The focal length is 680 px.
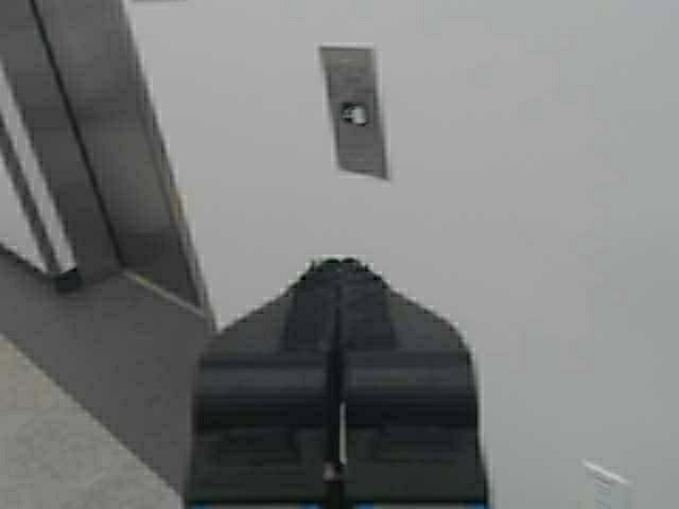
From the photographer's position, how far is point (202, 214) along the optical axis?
1294 mm

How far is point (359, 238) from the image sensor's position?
3.124 feet

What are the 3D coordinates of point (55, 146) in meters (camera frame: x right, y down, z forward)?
(-1.065, -0.315, 2.321)

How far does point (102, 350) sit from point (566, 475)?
1.56 m

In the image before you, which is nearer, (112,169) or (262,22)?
(262,22)

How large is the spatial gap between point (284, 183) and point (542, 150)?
0.47 metres

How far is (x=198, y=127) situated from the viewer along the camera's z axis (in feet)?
3.80

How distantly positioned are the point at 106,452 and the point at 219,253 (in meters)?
0.66

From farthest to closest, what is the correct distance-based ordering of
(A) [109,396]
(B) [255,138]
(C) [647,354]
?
(A) [109,396], (B) [255,138], (C) [647,354]

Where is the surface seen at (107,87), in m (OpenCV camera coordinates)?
(-0.727, -0.425, 1.902)

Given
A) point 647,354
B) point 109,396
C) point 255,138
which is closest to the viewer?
point 647,354

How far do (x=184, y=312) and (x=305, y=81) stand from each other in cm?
144.6

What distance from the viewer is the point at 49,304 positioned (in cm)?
231.8

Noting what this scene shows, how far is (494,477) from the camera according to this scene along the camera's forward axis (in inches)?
37.06

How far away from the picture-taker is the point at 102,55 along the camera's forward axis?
1839 mm

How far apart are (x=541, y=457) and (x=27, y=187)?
207.9 centimetres

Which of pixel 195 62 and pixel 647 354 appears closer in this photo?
pixel 647 354

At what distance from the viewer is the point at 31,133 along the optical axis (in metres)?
2.26

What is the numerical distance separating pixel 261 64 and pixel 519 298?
475 millimetres

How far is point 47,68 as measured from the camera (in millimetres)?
2194

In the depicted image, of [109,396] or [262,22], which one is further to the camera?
[109,396]

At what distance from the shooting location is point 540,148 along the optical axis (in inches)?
26.29

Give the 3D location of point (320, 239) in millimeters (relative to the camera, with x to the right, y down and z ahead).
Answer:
(-70, 0, 1026)
